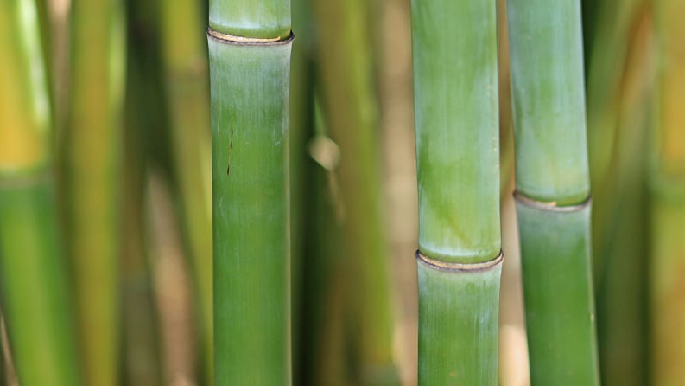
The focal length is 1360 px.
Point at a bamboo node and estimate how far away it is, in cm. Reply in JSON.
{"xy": [461, 265], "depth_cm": 64.7}
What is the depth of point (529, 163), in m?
0.667
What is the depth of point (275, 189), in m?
0.666
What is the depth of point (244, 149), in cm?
65.5
